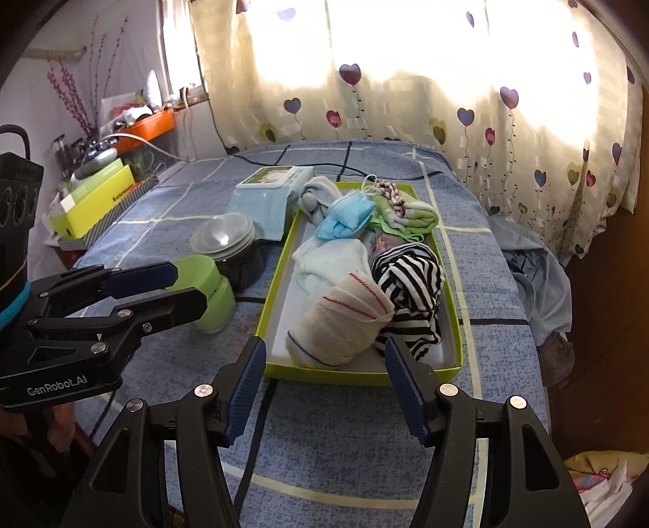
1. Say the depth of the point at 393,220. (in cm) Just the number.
23.7
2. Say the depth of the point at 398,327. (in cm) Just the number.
17.1
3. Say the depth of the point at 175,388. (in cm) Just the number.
17.6
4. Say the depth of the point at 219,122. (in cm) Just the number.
59.8
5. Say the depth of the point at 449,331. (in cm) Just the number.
18.0
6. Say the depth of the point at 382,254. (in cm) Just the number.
22.4
